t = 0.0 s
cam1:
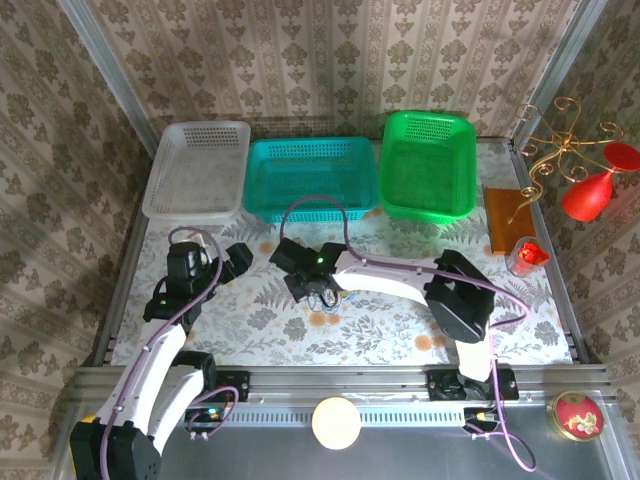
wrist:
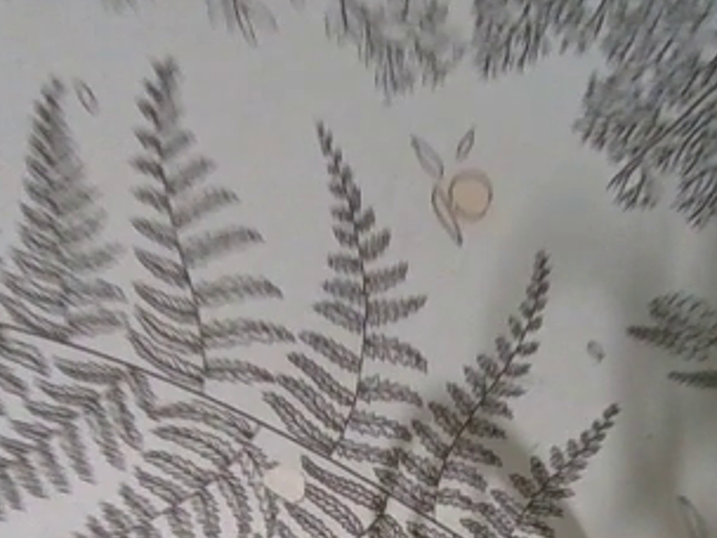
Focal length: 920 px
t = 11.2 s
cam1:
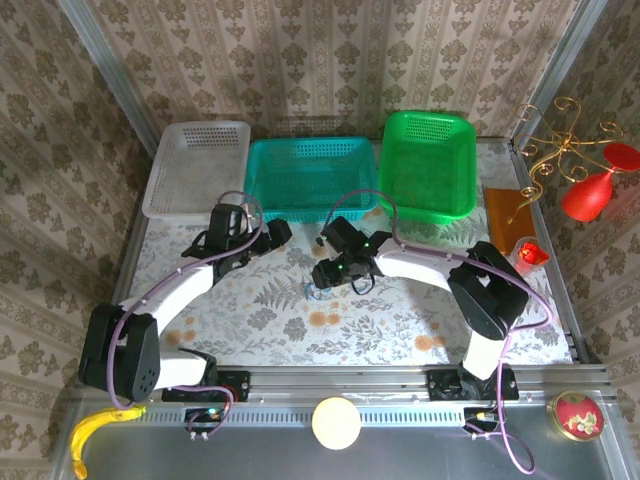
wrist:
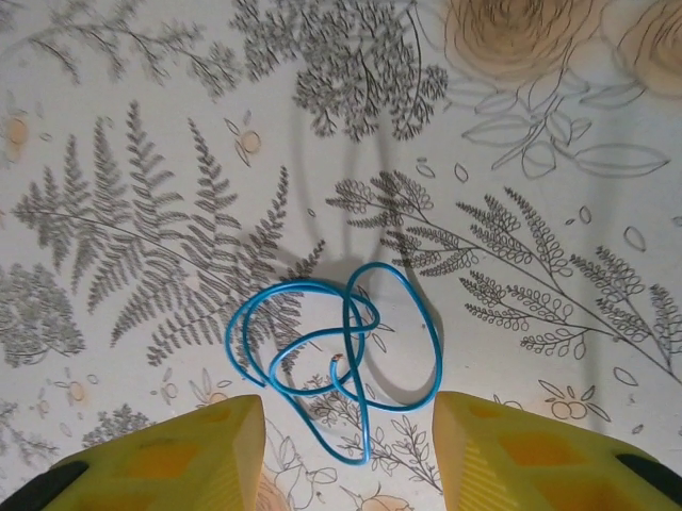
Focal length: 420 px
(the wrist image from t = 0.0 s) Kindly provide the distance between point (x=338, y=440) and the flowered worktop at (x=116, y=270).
4.8 cm or so.

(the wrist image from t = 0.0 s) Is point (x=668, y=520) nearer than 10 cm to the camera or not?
no

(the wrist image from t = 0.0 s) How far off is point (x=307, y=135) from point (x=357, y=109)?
Straight line: 0.9 cm.

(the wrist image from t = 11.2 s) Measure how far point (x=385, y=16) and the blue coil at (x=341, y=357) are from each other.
About 10.8 cm apart.

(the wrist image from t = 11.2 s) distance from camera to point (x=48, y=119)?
Roughly 17.9 cm.

